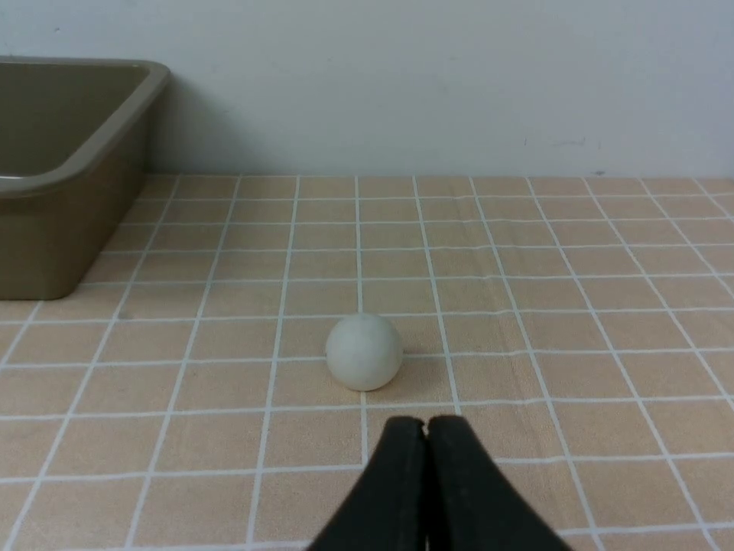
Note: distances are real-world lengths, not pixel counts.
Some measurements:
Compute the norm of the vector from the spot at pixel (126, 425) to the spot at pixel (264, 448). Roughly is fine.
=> 7 centimetres
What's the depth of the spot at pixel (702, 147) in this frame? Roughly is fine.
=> 57 centimetres
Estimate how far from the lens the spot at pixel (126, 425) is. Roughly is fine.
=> 34 centimetres
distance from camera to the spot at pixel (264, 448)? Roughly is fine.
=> 32 centimetres
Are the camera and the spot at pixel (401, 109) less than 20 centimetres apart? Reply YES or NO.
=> NO
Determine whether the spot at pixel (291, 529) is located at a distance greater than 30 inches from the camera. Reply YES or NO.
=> NO
